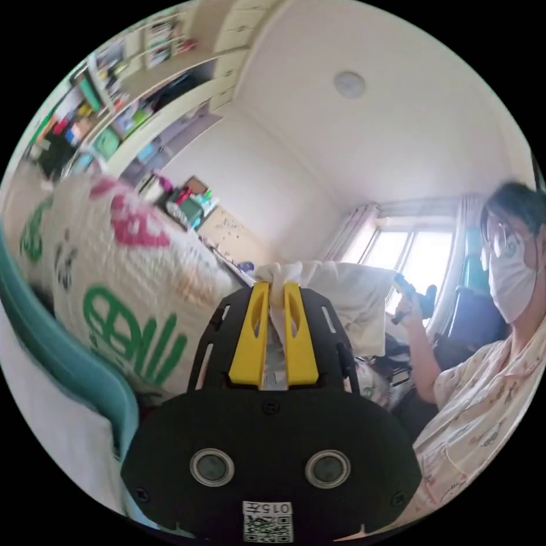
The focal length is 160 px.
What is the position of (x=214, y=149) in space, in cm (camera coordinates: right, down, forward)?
(-130.3, -271.9, 287.2)

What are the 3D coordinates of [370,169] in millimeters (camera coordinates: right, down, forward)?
(2136, -2324, 2815)

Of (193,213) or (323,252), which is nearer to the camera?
(193,213)

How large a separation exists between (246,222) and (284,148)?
7.657 ft

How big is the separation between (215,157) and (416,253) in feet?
15.513

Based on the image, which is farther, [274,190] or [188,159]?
[274,190]

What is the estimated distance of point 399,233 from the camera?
3196 mm

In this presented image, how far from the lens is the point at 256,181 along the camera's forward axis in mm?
3443

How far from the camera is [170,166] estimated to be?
2547mm

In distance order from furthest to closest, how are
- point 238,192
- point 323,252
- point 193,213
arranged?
point 323,252
point 238,192
point 193,213

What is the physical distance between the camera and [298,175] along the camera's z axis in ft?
12.652

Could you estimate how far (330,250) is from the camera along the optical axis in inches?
159.52

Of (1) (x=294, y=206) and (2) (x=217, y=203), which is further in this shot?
(1) (x=294, y=206)

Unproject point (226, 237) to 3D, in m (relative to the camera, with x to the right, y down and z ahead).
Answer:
(-0.974, -0.756, 3.326)

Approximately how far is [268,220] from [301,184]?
1.425 meters

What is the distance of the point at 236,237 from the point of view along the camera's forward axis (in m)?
3.438

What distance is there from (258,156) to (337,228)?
2880mm

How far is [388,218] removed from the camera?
129.95 inches

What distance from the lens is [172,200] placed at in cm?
245.3

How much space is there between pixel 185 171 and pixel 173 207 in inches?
41.04

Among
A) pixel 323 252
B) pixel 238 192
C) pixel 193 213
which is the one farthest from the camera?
pixel 323 252

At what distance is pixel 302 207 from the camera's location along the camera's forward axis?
4026 millimetres

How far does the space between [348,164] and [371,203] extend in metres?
1.230
